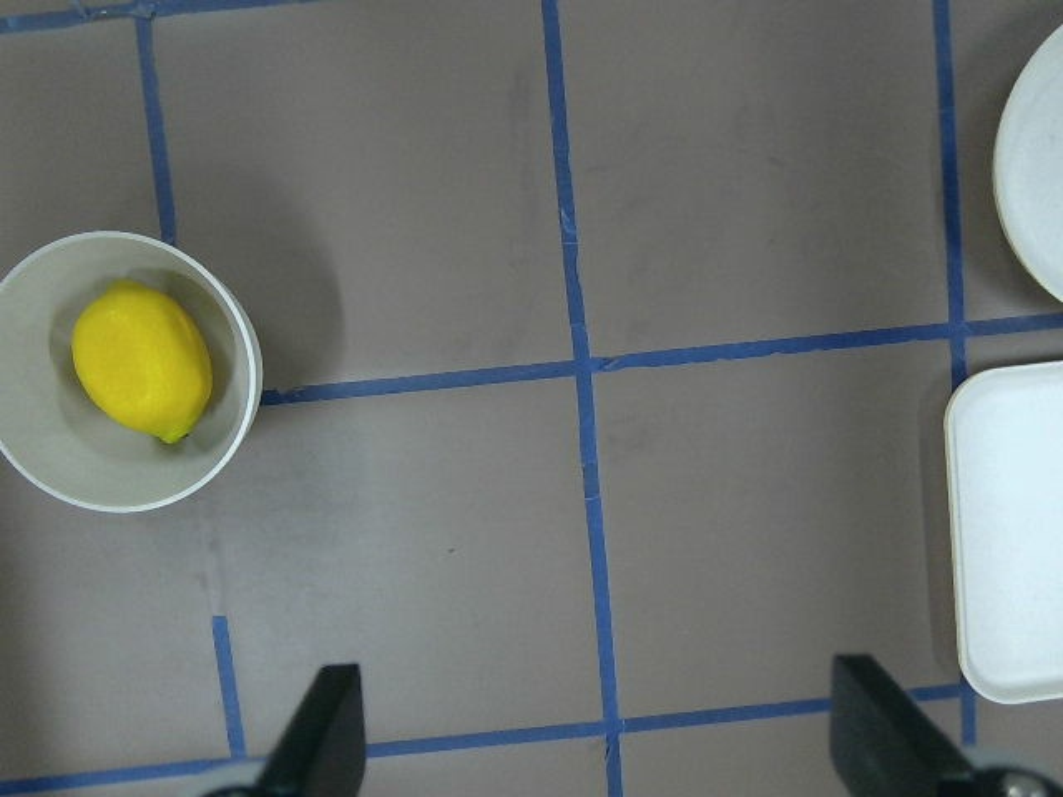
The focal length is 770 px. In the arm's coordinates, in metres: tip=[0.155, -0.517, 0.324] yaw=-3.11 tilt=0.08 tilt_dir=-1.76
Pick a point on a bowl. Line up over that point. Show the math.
Bowl: at (50, 470)
Going straight down, the gripper lands at: (547, 471)
Error right in the picture ≈ -0.279 m
Error up in the picture ≈ 0.016 m
Picture right, in the arm's axes = (cos(yaw), sin(yaw)) = (cos(-3.11), sin(-3.11)) = (-1.000, -0.032)
Picture up, in the arm's axes = (-sin(yaw), cos(yaw)) = (0.032, -1.000)
Move = error right × picture right + error up × picture up = -0.279 × (-1.000, -0.032) + 0.016 × (0.032, -1.000) = (0.280, -0.007) m
Target = tip + move = (0.155, -0.517) + (0.280, -0.007) = (0.435, -0.524) m
Length of the move = √(0.280² + (-0.007)²) = 0.280 m
Lined up to begin with (within 0.02 m)? 0.280 ≥ 0.02, so no
